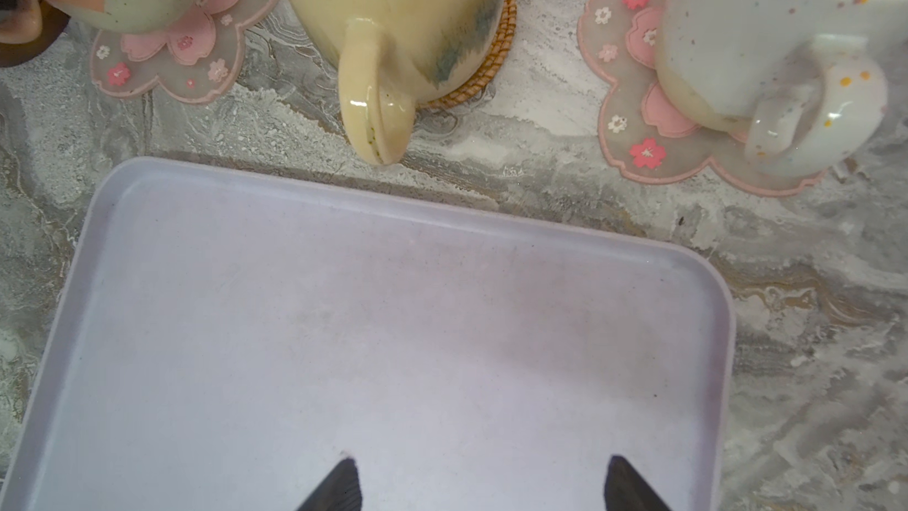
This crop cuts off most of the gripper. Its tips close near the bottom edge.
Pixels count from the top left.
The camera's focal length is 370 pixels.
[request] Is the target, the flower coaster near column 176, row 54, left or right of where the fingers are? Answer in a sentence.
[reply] The flower coaster near column 176, row 54 lies to the gripper's left.
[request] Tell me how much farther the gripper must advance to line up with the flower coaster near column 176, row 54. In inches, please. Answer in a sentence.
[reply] Along where the gripper points, the separation between its tips and the flower coaster near column 176, row 54 is 9.0 inches.
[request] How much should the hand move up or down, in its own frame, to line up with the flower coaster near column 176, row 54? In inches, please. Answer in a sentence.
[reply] The up/down move of the end effector in its own frame that lines it up with the flower coaster near column 176, row 54 is 3.8 inches up.
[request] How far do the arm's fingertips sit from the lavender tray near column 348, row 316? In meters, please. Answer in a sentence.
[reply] The gap between the jaw tips and the lavender tray near column 348, row 316 is about 0.144 meters.
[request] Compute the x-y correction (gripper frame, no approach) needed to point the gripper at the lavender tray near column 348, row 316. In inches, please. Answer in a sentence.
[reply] To center the lavender tray near column 348, row 316 on the tool axis, the gripper moves 3.0 inches left and 1.2 inches down.
